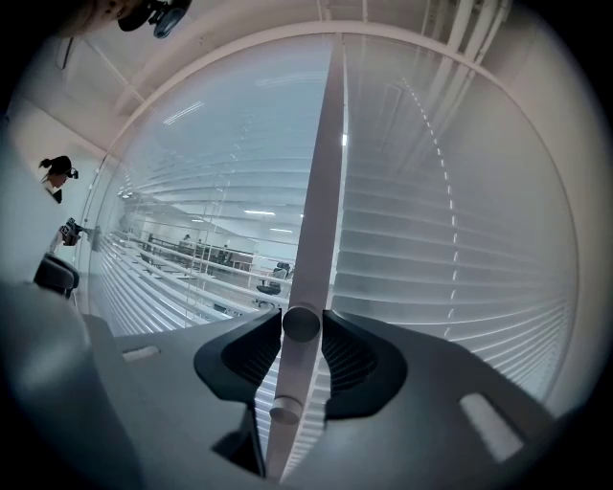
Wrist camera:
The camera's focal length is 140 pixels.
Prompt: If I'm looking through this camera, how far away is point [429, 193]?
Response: 171 mm

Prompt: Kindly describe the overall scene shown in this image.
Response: A wide-angle view shows a gripper with two black fingers positioned around a long, flat bar that bears two round knobs. Behind it are horizontal slatted blinds and glass, through which a brightly lit room with office chairs is visible. A person wearing dark headgear appears at the left side.

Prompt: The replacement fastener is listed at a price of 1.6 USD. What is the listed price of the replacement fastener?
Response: 1.6 USD

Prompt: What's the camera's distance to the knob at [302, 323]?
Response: 94 mm

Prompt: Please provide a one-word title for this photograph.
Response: Blinds

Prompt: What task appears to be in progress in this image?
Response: A gripper appears to be handling a long, flat bar with round knobs in front of a window.

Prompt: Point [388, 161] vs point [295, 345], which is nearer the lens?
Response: point [295, 345]

